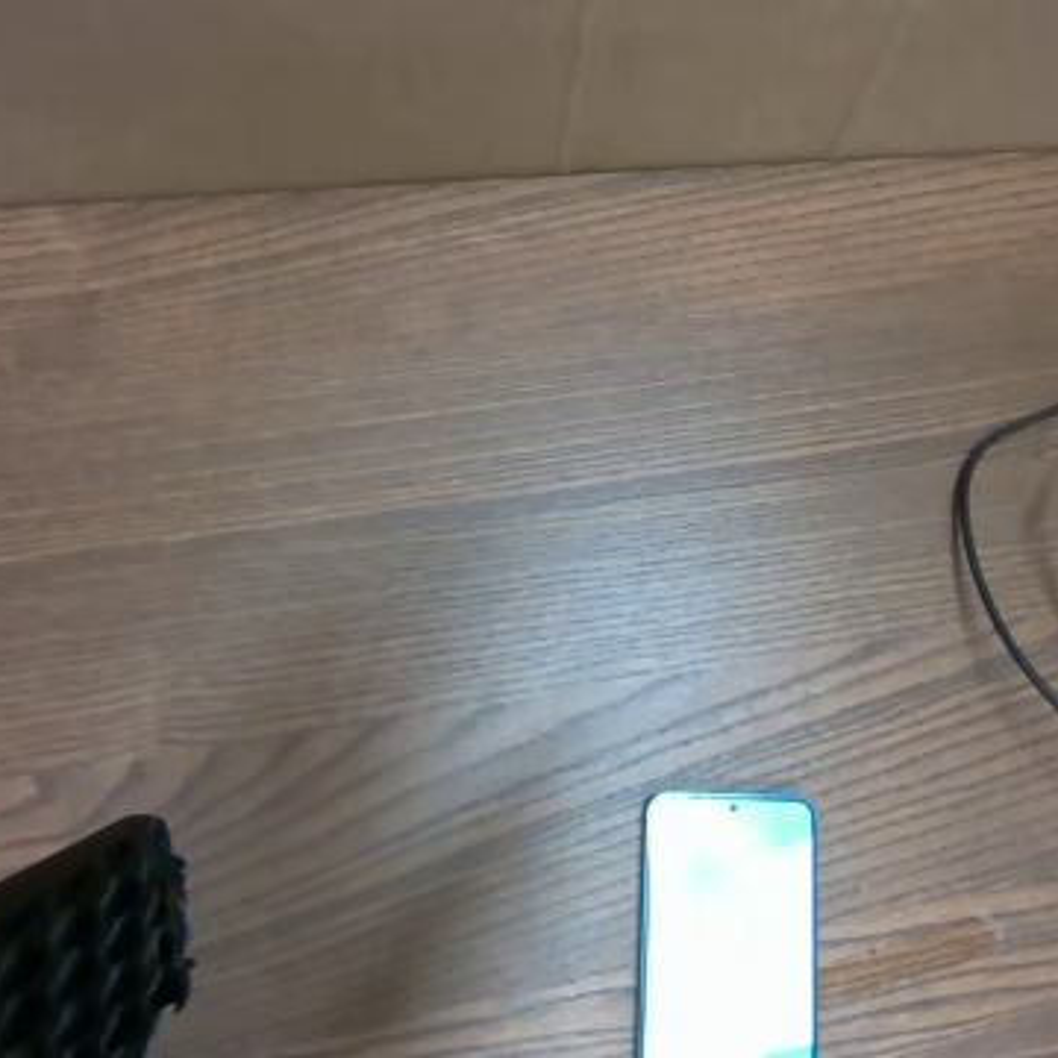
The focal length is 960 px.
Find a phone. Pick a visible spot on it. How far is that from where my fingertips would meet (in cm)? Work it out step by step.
Where the fingertips would meet: pixel (633, 869), depth ≈ 9.5 cm
Phone: pixel (730, 865), depth ≈ 41.1 cm
Forward = object depth - fingertip depth = 41.1 - 9.5 = 31.6 cm
Right of the fingertips ≈ 3.9 cm
Down from the fingertips ≈ 11.0 cm
Distance = sqrt(forward^2 + right^2 + down^2) = sqrt(31.6^2 + 3.9^2 + 11.0^2) = 33.7 cm
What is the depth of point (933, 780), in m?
0.44
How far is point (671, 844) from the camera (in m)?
0.41
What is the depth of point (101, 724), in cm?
38.9
